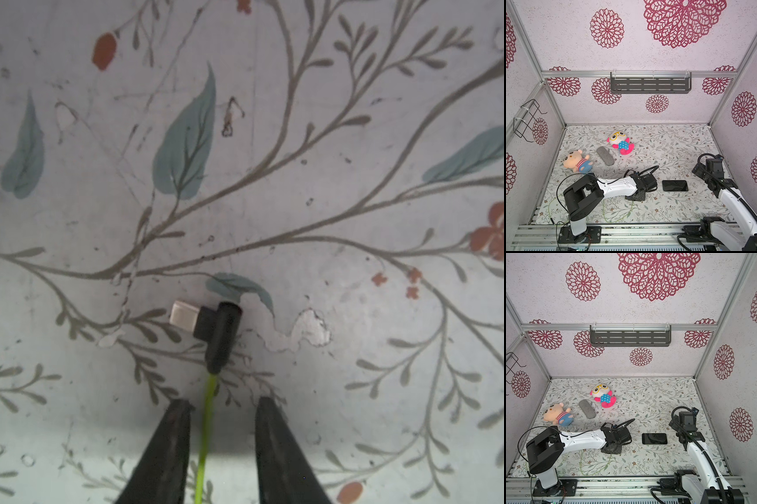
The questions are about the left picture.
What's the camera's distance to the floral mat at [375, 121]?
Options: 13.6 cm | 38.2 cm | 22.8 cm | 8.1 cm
8.1 cm
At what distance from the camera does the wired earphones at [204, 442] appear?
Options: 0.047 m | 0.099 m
0.099 m
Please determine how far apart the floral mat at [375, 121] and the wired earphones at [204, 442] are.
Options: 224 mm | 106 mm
106 mm
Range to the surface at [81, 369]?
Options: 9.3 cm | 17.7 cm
9.3 cm
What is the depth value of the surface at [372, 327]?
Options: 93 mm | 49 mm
93 mm
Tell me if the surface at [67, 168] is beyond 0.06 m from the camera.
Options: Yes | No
Yes
